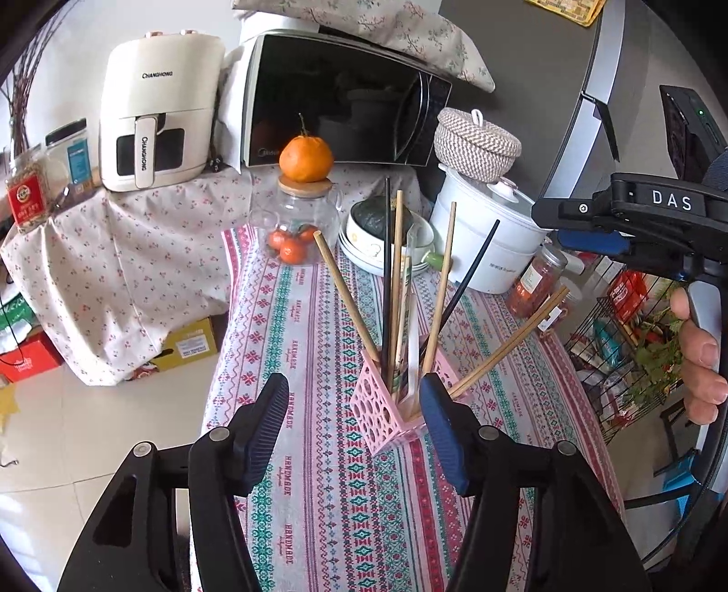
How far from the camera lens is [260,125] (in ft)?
1.225

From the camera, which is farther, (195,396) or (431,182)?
(431,182)

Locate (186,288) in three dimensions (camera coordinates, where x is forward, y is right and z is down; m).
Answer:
(0.545, -0.380, -0.042)

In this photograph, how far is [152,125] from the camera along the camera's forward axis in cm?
26.3

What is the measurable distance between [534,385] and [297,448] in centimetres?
37.1

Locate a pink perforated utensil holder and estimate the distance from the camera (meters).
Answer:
[387,405], 0.212 meters

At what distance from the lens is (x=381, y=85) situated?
427mm

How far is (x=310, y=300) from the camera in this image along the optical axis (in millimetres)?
398

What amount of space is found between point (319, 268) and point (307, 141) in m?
0.205

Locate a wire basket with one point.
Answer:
(624, 346)

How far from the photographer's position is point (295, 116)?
396mm

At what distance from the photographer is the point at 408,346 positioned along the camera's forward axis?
249 mm

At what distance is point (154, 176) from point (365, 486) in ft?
1.694

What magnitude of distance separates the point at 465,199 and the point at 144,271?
2.033 ft

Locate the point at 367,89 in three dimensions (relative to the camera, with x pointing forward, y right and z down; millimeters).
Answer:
(424, 24, -424)

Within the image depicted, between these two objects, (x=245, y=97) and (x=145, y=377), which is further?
(x=145, y=377)

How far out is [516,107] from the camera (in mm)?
519

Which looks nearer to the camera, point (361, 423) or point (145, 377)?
point (361, 423)

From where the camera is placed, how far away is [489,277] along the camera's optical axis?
0.466 m
